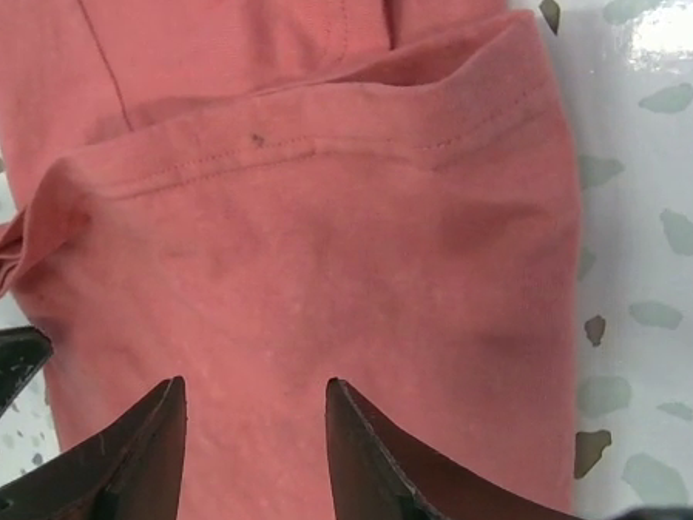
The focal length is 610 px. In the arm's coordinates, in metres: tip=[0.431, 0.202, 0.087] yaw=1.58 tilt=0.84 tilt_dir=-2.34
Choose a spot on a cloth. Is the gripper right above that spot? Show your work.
Cloth: at (351, 210)
Going straight down, the gripper lands at: (364, 334)
Gap right in the image ≈ -0.008 m
Gap up in the image ≈ 0.038 m
Image right, in the arm's axes = (cos(yaw), sin(yaw)) = (cos(1.58), sin(1.58)) = (-0.009, 1.000)
Image up, in the arm's axes = (-sin(yaw), cos(yaw)) = (-1.000, -0.009)
Move = gap right * image right + gap up * image up = -0.008 * (-0.009, 1.000) + 0.038 * (-1.000, -0.009) = (-0.038, -0.008) m
New position = tip + move = (0.431, 0.202) + (-0.038, -0.008) = (0.393, 0.194) m
Length of the move = sqrt((-0.038)^2 + (-0.008)^2) = 0.039 m
Lined up (within 0.02 m)? 0.039 >= 0.02, so no
